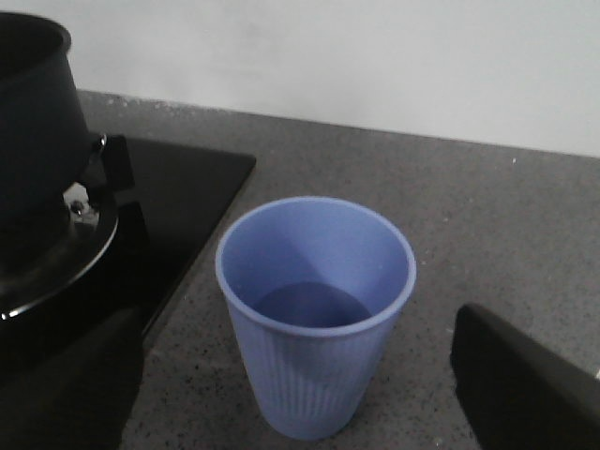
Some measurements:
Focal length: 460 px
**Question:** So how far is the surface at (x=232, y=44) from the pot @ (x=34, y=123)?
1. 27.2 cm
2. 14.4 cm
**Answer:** 1. 27.2 cm

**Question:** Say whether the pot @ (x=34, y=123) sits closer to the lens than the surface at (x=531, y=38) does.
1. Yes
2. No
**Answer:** 1. Yes

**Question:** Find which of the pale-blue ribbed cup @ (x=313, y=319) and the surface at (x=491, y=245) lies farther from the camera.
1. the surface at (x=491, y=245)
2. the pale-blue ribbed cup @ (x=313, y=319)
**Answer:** 1. the surface at (x=491, y=245)

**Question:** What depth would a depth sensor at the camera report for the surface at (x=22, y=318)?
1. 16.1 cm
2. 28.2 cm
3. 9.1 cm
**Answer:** 2. 28.2 cm

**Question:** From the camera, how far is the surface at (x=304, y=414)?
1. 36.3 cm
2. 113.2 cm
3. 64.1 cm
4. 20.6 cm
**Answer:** 4. 20.6 cm

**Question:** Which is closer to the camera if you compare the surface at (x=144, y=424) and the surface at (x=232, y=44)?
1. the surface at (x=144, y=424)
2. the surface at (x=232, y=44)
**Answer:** 1. the surface at (x=144, y=424)

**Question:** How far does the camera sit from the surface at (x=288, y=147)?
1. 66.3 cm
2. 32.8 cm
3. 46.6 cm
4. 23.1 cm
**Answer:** 3. 46.6 cm

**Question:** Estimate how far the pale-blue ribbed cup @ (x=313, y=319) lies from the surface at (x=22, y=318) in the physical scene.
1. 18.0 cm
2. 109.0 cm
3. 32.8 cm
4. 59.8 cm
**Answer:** 1. 18.0 cm

